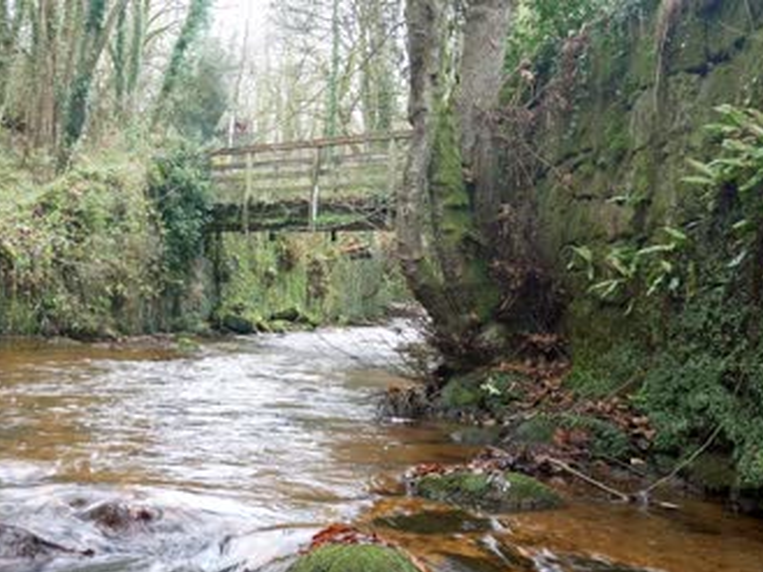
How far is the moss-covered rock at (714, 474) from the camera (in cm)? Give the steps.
Edges: (685, 471), (735, 471)
Physical span ~ 34.1 cm
Span in the image = 735 - 685 = 50 px
Focal length ~ 850 px
Depth = focal length * physical span / span in the image = 850 * 34.1 / 50 = 579.7 cm
